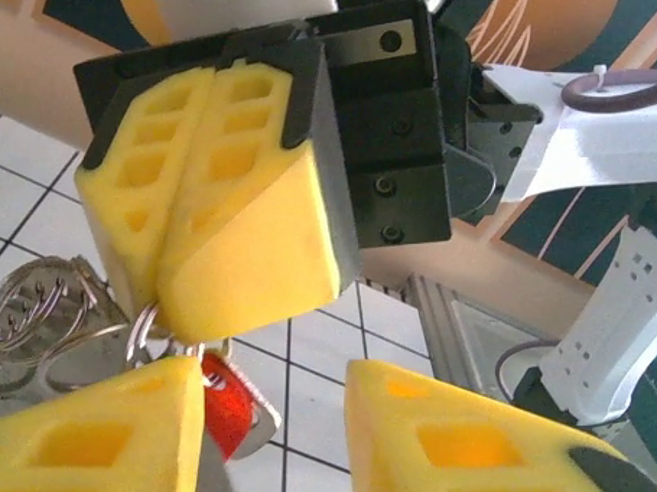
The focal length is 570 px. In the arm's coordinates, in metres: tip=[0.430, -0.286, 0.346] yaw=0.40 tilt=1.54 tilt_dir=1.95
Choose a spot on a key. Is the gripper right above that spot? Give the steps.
Key: at (227, 403)
Spot straight below the gripper: (233, 442)
Gap right in the image ≈ 0.000 m
Gap up in the image ≈ 0.010 m
Image right, in the arm's axes = (cos(yaw), sin(yaw)) = (cos(0.40), sin(0.40)) = (0.921, 0.389)
Image up, in the arm's axes = (-sin(yaw), cos(yaw)) = (-0.389, 0.921)
Move = gap right × image right + gap up × image up = 0.000 × (0.921, 0.389) + 0.010 × (-0.389, 0.921) = (-0.004, 0.009) m
Target = tip + move = (0.430, -0.286) + (-0.004, 0.009) = (0.426, -0.277) m
Length of the move = √((-0.004)² + 0.009²) = 0.010 m
Lined up (within 0.02 m)? 0.010 < 0.02, so yes
